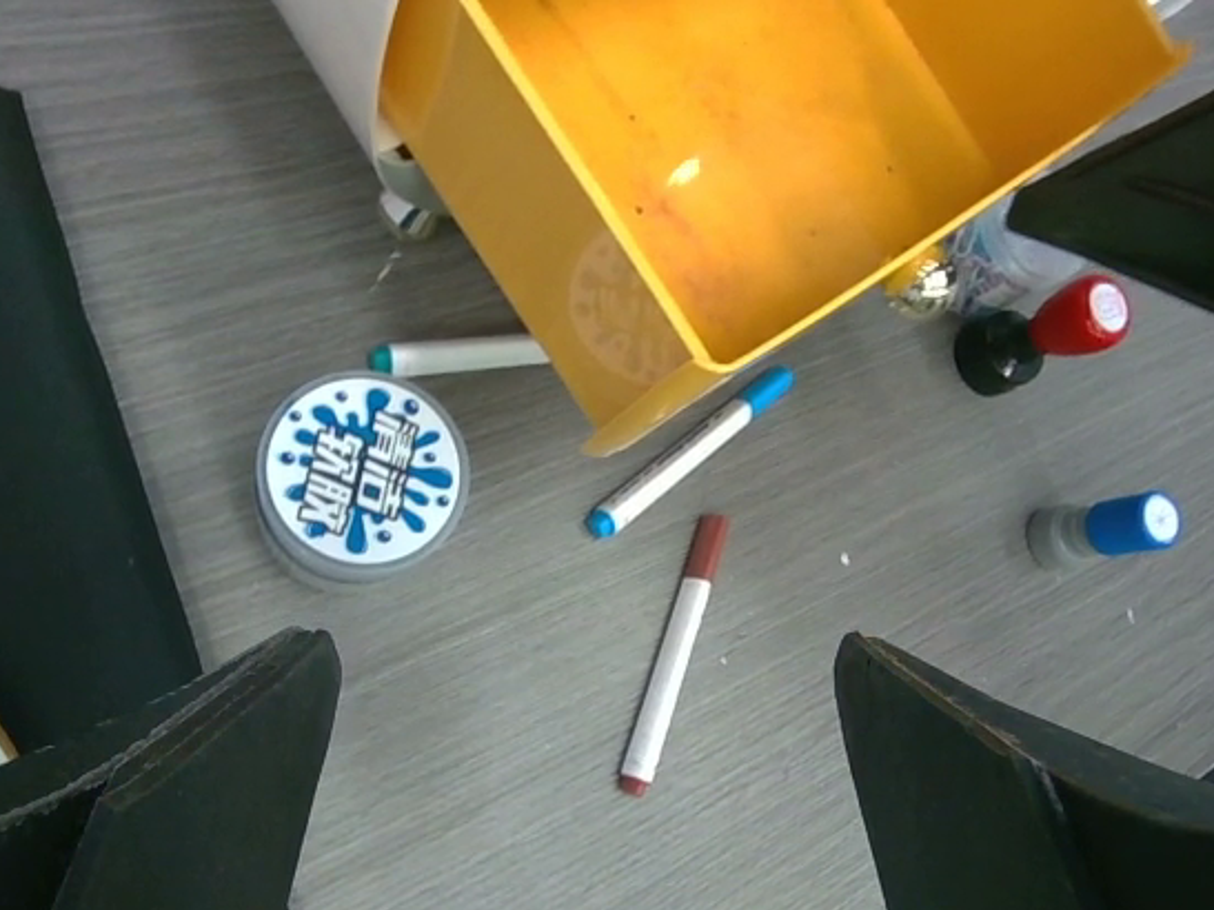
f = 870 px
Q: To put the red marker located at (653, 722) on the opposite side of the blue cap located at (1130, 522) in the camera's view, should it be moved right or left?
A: right
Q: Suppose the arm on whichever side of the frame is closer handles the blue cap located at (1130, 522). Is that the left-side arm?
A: no
